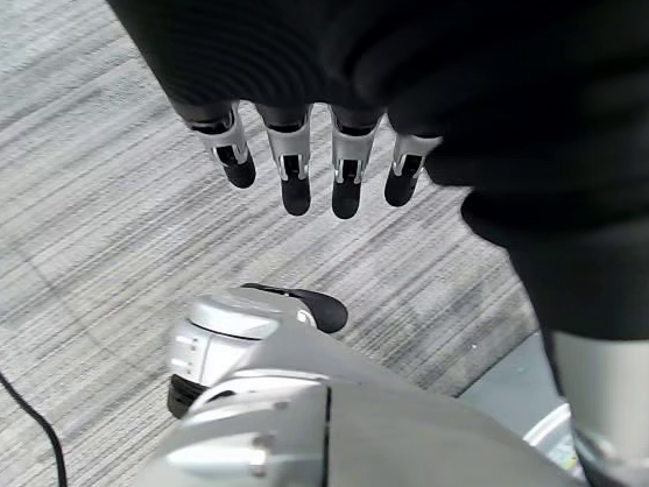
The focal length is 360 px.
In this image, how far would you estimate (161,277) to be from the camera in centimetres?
55.9

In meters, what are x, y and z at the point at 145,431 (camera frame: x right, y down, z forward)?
(-0.269, 0.283, 0.534)

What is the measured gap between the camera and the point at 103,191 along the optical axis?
553mm

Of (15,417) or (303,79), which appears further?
(15,417)

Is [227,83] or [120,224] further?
[120,224]

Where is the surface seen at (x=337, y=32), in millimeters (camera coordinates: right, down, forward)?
(2, -37, 67)

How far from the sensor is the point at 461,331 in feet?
2.13

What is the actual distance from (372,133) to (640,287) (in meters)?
0.11

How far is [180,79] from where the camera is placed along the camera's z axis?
9.2 cm

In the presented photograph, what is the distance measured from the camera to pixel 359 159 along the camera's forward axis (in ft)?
0.55

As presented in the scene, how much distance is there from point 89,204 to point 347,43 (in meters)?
0.59

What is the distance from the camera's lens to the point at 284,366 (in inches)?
6.32

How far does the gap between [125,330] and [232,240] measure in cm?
20.6

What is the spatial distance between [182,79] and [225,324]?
19.0cm

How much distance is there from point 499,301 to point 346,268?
0.30 metres

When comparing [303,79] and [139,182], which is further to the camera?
[139,182]

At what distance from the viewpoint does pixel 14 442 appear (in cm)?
50.0

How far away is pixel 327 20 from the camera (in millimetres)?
66

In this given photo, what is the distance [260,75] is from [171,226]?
52.8cm

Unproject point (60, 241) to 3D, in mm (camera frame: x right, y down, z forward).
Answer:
(-381, -1, 539)

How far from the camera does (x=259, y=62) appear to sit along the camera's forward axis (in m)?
0.09
